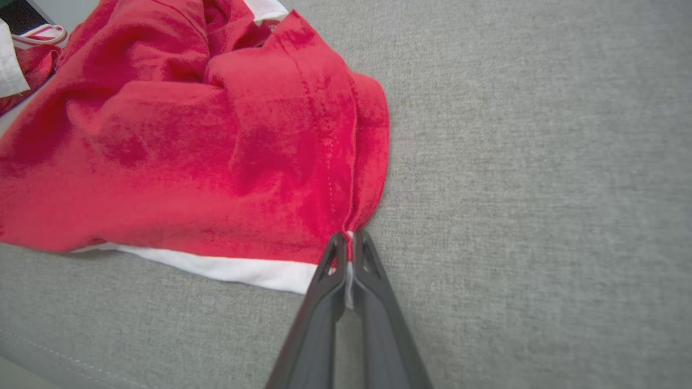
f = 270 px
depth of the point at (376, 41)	0.139 meters
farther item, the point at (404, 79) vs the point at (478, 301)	the point at (404, 79)
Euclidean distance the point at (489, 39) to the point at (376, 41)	0.054 meters
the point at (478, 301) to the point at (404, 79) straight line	0.095 meters
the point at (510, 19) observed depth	0.122 meters
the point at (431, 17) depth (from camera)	0.138 meters
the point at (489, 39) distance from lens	0.119 meters
